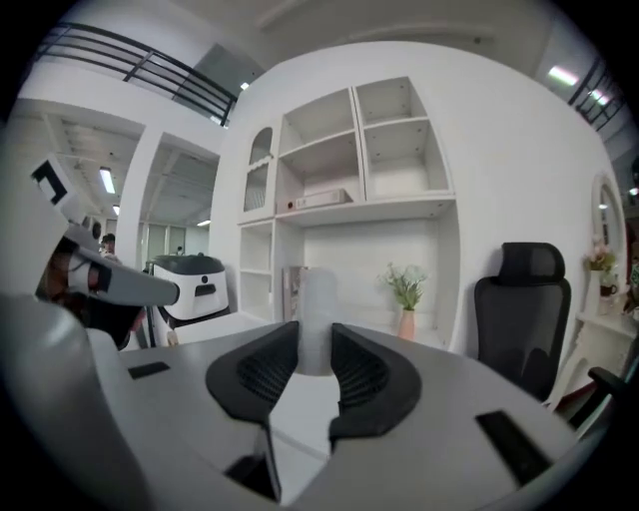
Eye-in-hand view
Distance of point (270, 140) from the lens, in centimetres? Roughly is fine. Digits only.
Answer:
74
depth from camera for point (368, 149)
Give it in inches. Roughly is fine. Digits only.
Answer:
23
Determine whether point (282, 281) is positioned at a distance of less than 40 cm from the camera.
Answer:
No.
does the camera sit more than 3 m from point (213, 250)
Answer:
No.
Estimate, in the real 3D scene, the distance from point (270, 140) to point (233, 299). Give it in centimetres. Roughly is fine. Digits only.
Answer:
128
